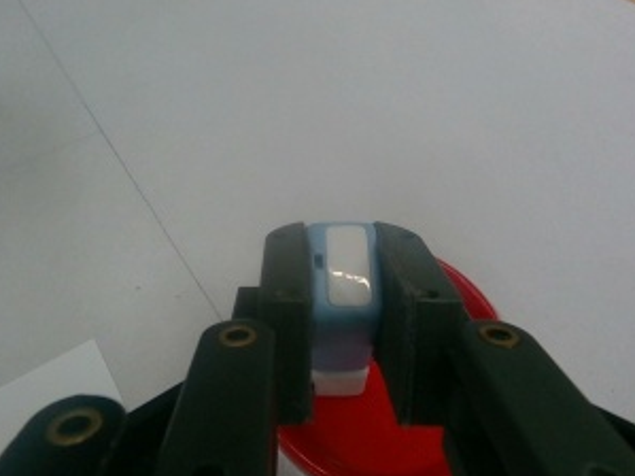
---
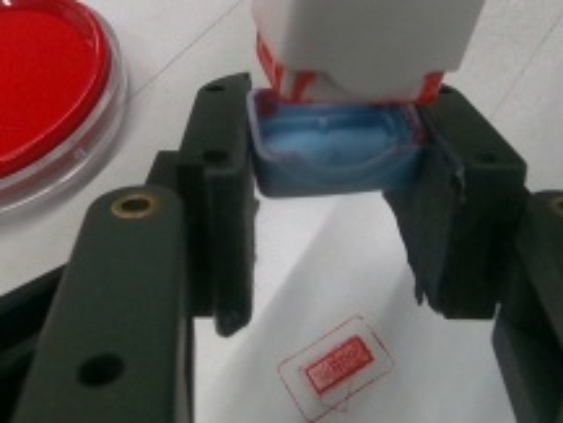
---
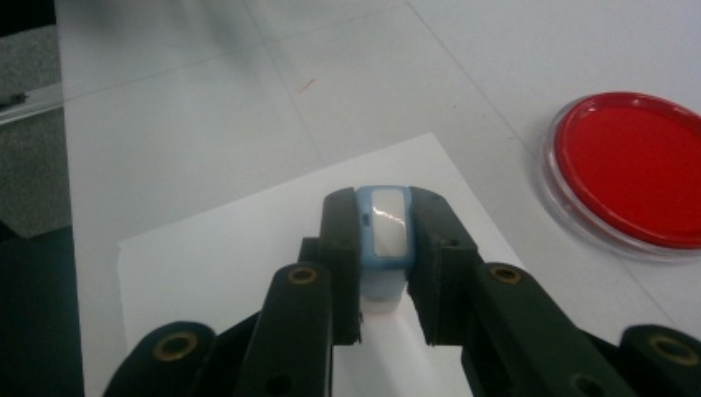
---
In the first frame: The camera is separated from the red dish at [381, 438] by 4.7 in.
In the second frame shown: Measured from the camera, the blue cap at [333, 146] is 3.0 in away.
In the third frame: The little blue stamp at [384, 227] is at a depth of 3.5 in.
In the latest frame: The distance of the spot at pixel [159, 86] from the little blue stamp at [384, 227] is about 6.3 in.
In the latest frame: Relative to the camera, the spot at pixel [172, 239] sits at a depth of 5.7 in.
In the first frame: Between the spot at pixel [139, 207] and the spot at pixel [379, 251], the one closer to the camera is the spot at pixel [379, 251].
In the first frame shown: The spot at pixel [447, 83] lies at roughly 8.9 in from the camera.
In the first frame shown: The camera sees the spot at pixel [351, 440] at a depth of 4.7 in.
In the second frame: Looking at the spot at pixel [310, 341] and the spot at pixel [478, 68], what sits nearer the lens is the spot at pixel [310, 341].
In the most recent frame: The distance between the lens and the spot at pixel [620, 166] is 5.9 in.
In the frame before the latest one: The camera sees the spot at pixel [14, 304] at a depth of 2.8 in.
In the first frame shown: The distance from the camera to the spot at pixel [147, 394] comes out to 5.4 in.
